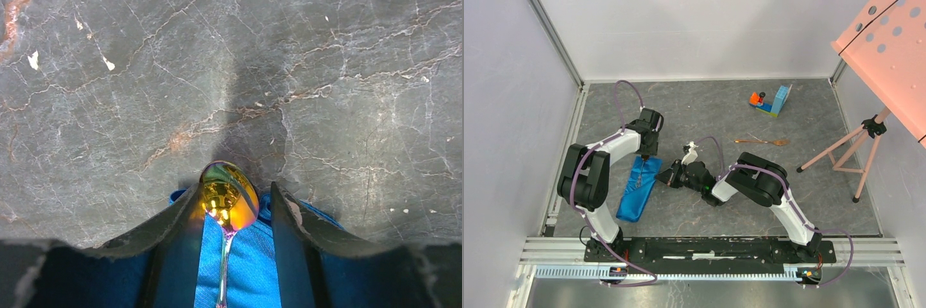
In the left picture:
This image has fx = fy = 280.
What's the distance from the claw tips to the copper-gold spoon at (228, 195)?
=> Approx. 6 millimetres
